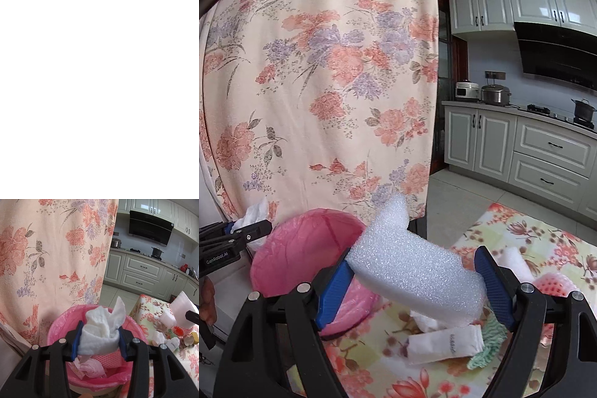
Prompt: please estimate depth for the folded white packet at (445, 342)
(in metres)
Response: 0.171

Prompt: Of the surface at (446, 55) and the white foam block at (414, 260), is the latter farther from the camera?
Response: no

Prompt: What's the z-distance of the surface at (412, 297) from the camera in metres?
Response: 0.087

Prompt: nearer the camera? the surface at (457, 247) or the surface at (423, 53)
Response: surface at (457, 247)

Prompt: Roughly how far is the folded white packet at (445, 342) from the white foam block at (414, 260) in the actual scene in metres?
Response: 0.160

